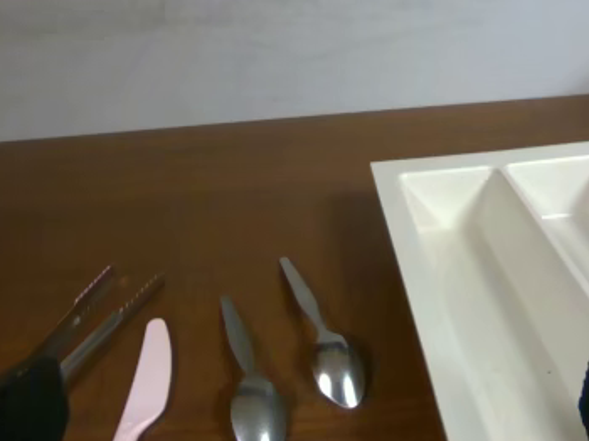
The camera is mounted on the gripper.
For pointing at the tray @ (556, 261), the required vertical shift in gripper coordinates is down.
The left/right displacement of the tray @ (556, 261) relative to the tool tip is 0.128 m right.
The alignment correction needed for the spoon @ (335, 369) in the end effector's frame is 0.004 m right and 0.146 m down.
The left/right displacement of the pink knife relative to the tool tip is 0.099 m left.
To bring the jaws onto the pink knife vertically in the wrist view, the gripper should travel 0.164 m down.
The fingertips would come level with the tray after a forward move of 0.187 m.
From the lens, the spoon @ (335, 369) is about 0.296 m away.
